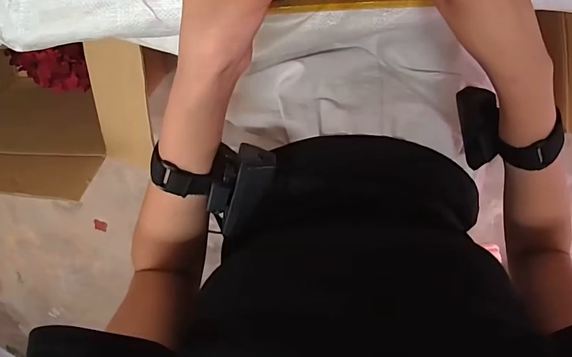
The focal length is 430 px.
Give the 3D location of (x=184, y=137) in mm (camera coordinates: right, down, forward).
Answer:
(-69, -27, 287)

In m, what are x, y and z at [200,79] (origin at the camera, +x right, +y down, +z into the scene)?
(-0.052, -0.059, 0.254)

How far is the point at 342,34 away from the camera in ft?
1.202

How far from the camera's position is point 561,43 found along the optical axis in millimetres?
640

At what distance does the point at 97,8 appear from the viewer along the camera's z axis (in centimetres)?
34.9

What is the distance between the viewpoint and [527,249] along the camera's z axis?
35.0cm

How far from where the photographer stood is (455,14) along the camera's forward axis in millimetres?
264

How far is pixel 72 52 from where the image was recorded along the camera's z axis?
0.883 meters

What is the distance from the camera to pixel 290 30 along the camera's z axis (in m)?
0.367

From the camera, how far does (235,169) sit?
1.015 ft

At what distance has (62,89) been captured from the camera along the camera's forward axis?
3.003 ft
